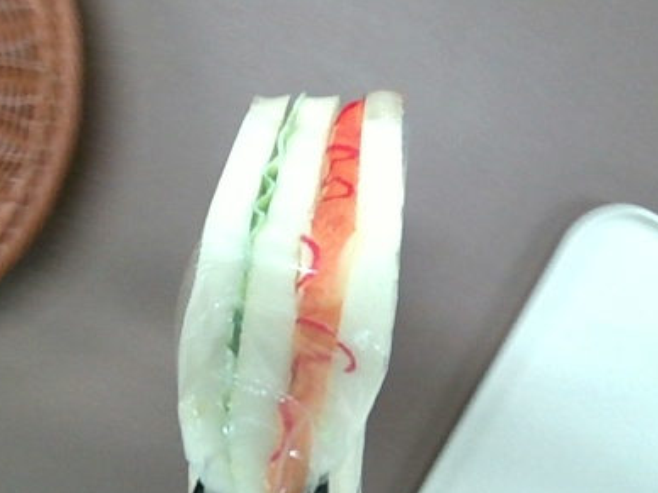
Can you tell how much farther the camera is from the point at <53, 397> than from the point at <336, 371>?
about 0.260 m
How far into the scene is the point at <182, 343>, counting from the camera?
about 0.135 m
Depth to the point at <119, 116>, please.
about 0.374 m
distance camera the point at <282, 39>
about 0.369 m
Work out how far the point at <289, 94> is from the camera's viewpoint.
about 0.371 m
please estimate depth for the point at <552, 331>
about 0.376 m
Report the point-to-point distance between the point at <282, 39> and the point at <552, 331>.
about 0.224 m
